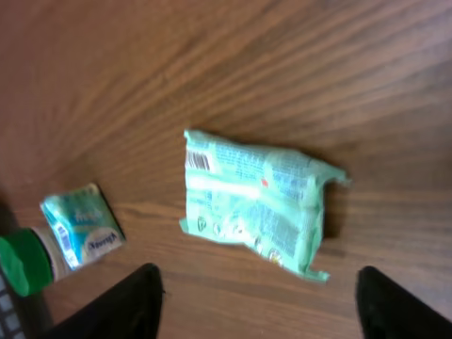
Please say distance from gripper finger tip until the green ribbed cap. Answer in cm. Answer: Roughly 30.4 cm.
Does the hand's line of travel pass the packet located at x=252, y=184 at a distance of 4 cm or less? Return a boolean. Answer: True
Along the direction of approach, how far does the packet located at x=252, y=184 lie ahead of the tips in cm? Answer: The packet located at x=252, y=184 is 9.5 cm ahead.
